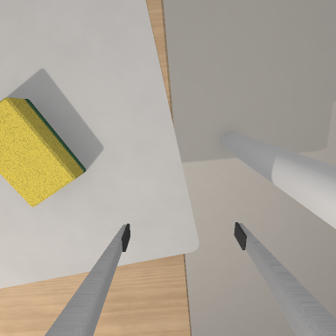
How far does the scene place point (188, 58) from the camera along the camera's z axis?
0.837 m

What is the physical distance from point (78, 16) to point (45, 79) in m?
0.067

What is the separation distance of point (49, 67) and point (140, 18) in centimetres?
10.1

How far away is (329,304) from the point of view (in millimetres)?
1203

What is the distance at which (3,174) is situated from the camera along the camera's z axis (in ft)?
0.652

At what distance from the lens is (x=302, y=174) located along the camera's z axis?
35.0 cm

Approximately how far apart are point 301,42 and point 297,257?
111.1cm

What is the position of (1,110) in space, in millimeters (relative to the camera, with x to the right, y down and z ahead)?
(-151, -52, 181)

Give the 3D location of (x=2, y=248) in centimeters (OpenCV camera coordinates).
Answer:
(-21.5, 10.4, 25.9)

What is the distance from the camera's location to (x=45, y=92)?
0.204 metres

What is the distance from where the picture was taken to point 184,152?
954mm

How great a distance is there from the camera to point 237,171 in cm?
97.3

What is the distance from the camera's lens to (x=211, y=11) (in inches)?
30.97

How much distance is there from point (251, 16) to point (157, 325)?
1.053m

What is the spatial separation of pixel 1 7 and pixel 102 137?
143mm

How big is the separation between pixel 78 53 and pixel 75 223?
191 mm

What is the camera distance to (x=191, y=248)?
0.253 m

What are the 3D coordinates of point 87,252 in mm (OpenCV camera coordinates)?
(-105, 111, 258)

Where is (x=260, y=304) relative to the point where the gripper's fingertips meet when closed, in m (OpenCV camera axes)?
(0.581, 0.816, 1.073)
